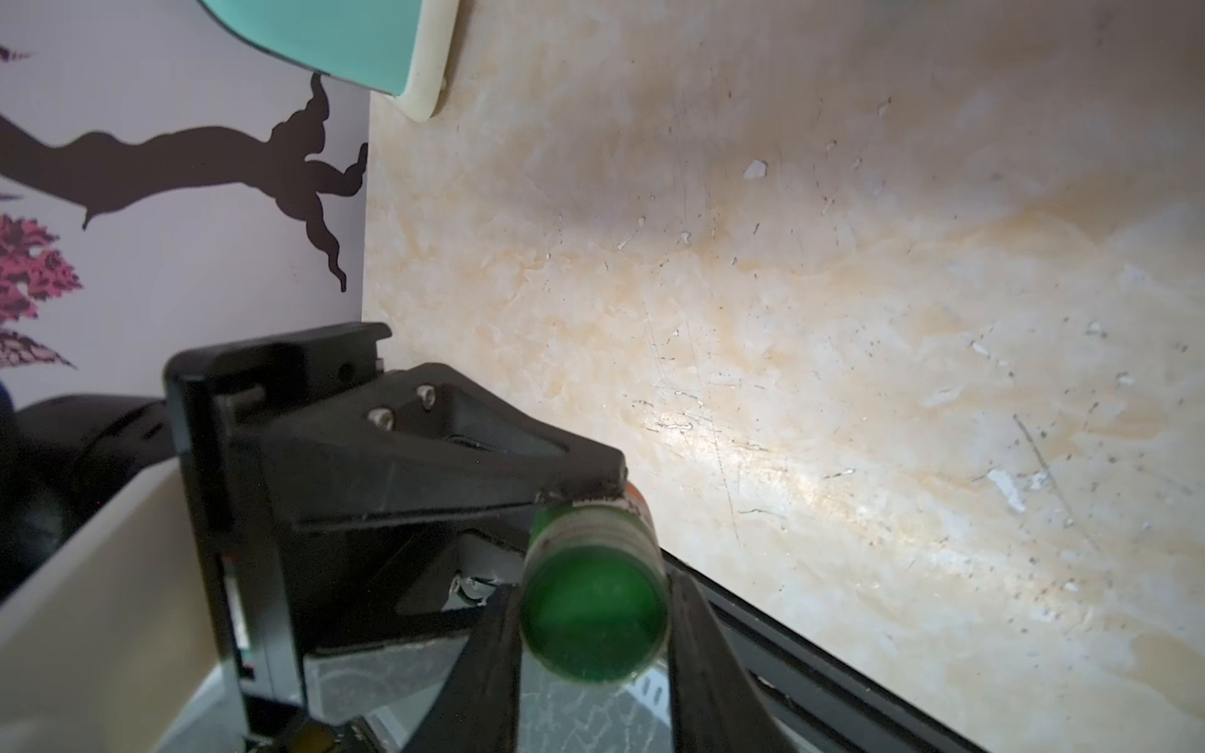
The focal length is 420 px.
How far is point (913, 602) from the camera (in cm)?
23.8
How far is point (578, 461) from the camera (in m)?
0.106
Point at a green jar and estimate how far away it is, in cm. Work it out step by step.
Location: (596, 589)
Edges: (521, 606), (665, 573)
Size in pixels = √((665 - 521)² + (606 - 573)²) = 148 px
Actual size ≈ 3.0 cm
Depth = focal length × actual size / size in pixels = 420 × 3.0 / 148 = 8.5 cm
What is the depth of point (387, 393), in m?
0.118
